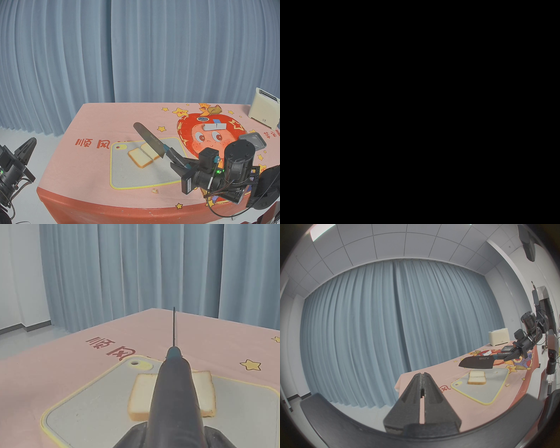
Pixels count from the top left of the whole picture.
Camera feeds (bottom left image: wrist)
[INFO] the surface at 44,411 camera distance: 22.4 centimetres
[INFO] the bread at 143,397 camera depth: 21.5 centimetres
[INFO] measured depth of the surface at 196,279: 103.8 centimetres
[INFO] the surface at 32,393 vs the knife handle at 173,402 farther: the surface at 32,393
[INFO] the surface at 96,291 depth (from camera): 186.0 centimetres
